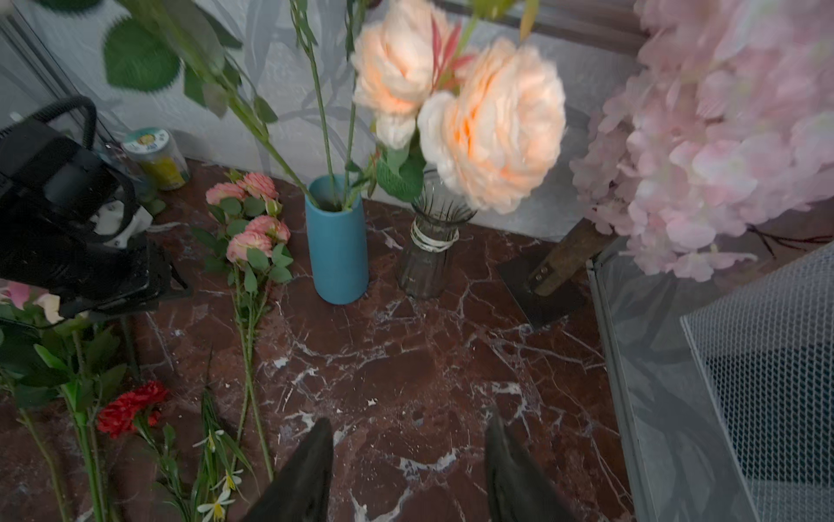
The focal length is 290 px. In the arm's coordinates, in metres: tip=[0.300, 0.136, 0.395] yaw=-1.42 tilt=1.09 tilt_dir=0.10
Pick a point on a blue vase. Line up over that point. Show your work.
Blue vase: at (337, 240)
Spot straight below the gripper: (383, 475)
Error right in the picture ≈ -0.079 m
Error up in the picture ≈ 0.240 m
Picture right, in the arm's axes = (cos(yaw), sin(yaw)) = (cos(-1.42), sin(-1.42)) = (0.150, -0.989)
Picture up, in the arm's axes = (-sin(yaw), cos(yaw)) = (0.989, 0.150)
Move = error right × picture right + error up × picture up = -0.079 × (0.150, -0.989) + 0.240 × (0.989, 0.150) = (0.226, 0.114) m
New position = tip + move = (0.300, 0.136) + (0.226, 0.114) = (0.526, 0.250) m
Distance to move = √(0.226² + 0.114²) = 0.253 m
Lined up to begin with (within 0.02 m)? 0.253 ≥ 0.02, so no
